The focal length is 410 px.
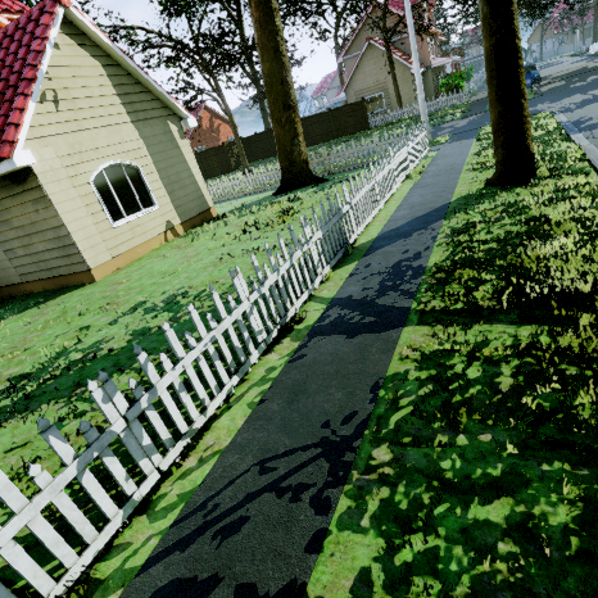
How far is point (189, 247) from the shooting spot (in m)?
12.1

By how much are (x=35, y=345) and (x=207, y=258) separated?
12.9 feet

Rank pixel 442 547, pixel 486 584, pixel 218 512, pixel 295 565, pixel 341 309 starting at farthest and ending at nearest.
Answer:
pixel 341 309 → pixel 218 512 → pixel 295 565 → pixel 442 547 → pixel 486 584

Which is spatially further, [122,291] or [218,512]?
[122,291]

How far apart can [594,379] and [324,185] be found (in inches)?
532

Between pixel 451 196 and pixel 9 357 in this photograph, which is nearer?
pixel 9 357

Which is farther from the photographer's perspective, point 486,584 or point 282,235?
point 282,235

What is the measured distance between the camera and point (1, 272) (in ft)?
43.3

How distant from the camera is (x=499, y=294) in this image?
4.60 m

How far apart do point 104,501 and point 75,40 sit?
43.0 ft

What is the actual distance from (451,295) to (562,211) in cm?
324

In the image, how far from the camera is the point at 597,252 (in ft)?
16.1

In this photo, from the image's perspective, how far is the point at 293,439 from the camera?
3493 millimetres

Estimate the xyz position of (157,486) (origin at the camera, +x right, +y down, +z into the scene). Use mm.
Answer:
(-1197, 1606, 3476)

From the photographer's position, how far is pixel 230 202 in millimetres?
19346

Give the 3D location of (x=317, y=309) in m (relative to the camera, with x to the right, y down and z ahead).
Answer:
(0.28, 0.17, 5.81)

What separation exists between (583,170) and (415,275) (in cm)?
545

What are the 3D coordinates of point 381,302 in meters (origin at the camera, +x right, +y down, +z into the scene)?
(1.11, 0.05, 5.39)

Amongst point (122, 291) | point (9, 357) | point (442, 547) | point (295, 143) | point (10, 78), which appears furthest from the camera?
point (295, 143)

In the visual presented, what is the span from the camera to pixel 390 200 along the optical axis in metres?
10.4

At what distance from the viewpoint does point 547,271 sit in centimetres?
475

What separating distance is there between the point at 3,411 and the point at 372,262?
5.70 m

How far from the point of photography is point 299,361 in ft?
15.3
